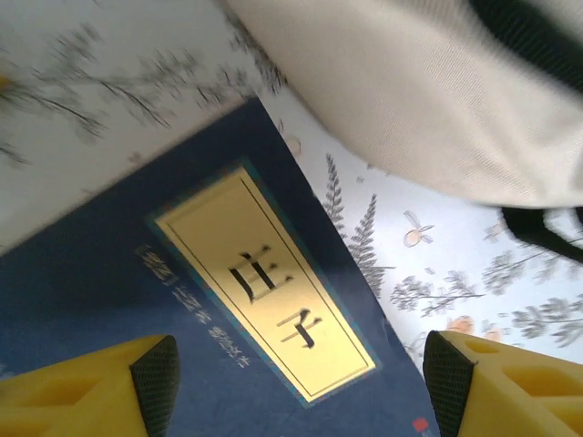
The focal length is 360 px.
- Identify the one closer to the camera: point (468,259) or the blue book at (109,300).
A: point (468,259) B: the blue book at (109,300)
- B
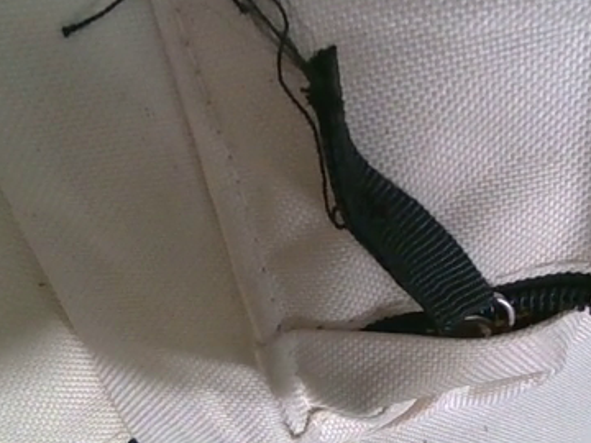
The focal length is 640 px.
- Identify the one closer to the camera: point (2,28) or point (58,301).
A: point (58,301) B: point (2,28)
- B
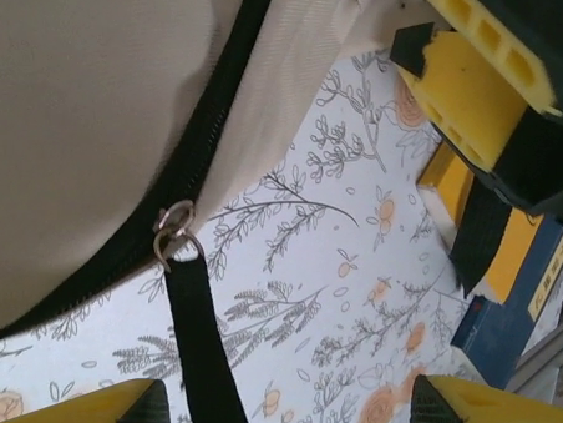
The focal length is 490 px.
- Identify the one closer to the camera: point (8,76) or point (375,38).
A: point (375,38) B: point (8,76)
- B
